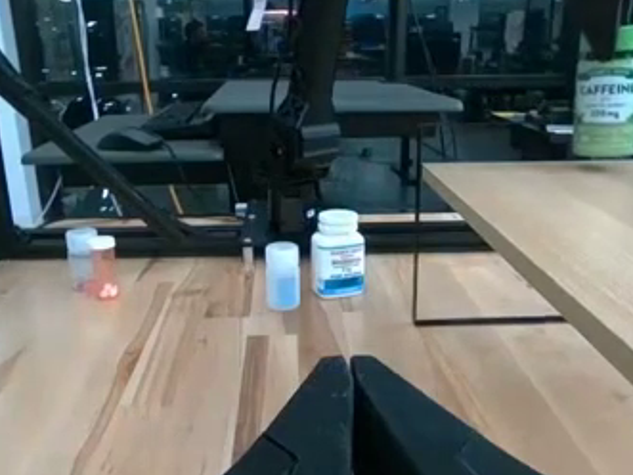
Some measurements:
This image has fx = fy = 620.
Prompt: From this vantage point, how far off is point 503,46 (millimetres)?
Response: Roughly 3608 millimetres from the viewpoint.

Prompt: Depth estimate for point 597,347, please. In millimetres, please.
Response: It's about 227 millimetres away.

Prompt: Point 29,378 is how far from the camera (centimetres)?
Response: Its depth is about 46.8 centimetres.

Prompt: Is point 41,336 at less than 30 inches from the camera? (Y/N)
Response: Y

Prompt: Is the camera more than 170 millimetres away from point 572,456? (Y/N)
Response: Y

